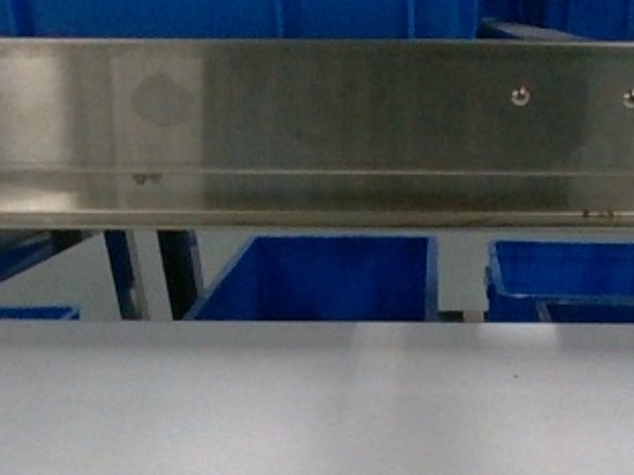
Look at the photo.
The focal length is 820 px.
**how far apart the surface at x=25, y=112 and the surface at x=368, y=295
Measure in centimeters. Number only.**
105.8

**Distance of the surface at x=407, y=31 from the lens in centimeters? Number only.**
42.1

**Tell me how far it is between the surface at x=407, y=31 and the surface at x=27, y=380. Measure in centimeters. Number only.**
28.9

